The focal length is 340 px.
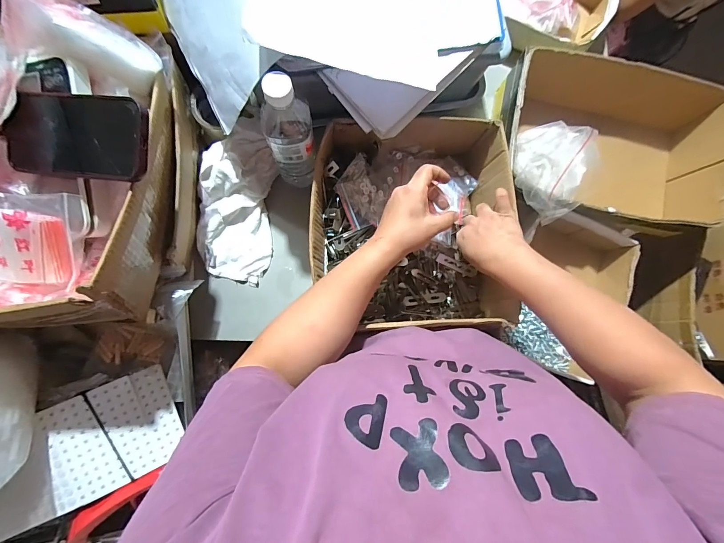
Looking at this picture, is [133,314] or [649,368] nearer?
[649,368]

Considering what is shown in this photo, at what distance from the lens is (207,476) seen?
22.0cm

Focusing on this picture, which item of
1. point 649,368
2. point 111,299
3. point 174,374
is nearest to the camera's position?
point 649,368

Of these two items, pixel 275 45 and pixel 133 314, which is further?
pixel 133 314

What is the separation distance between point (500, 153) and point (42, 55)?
56.6 cm

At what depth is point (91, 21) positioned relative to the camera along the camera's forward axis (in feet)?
1.181

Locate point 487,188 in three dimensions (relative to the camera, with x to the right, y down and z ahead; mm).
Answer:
(196, -130, 527)

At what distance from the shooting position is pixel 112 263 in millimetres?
330

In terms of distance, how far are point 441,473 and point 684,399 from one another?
0.232 metres

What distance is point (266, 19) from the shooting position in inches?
13.83

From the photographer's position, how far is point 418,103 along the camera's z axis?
434mm

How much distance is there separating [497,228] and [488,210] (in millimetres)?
40

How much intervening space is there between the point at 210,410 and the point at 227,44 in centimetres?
41.2

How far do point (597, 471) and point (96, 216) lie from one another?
52.4 cm

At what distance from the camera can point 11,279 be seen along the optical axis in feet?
1.180

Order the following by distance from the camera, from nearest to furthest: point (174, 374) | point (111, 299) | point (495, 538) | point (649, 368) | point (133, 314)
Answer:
point (495, 538), point (649, 368), point (111, 299), point (133, 314), point (174, 374)

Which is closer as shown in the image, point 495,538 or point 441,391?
point 495,538

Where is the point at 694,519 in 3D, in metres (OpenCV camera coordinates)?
(0.186, 0.139, 0.188)

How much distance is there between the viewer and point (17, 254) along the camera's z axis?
13.74 inches

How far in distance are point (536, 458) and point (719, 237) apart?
2.009ft

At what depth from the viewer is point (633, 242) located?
0.525m

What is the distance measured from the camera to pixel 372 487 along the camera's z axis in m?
0.206

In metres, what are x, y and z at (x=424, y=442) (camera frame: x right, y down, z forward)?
(0.043, 0.118, 0.232)
